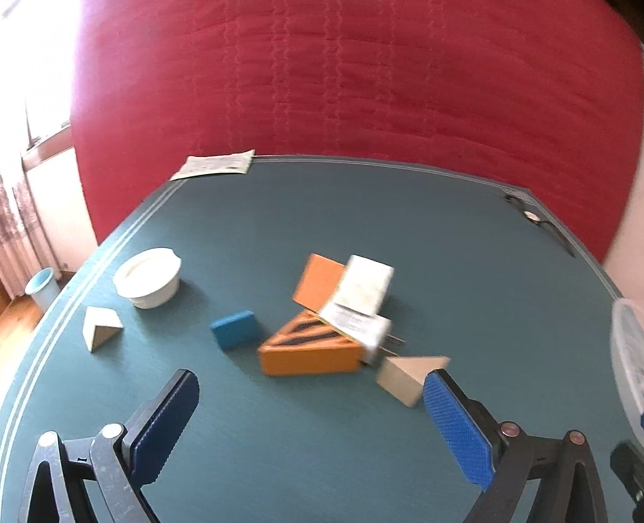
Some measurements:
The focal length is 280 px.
**What depth would a depth sensor at the camera report for the blue block at <235, 328>? Roughly is fine.**
Looks like 17 cm.

**how far away is the orange wedge at <311, 352> from the camera in this shot
Roughly is fine.**
The orange wedge at <311, 352> sits about 15 cm away.

**Distance from the green table at <445, 227> to the beige prism at <405, 374>? Roughly is fine.**
It comes to 24 cm.

**How far is the white bowl at <147, 278> to the blue block at <235, 328>? Roughly is fine.**
10 cm or so.

**Which one is deeper in the image, the white bowl at <147, 278> or the beige prism at <405, 374>?**
The white bowl is the farther one.

**As seen in the photo, which lies farther from the camera: point <477, 143> or the green table at <445, 227>?**
Point <477, 143> is further away.

**dist the orange wedge at <311, 352> to point <216, 336>? Roughly is fine.**
Straight line: 6 cm.

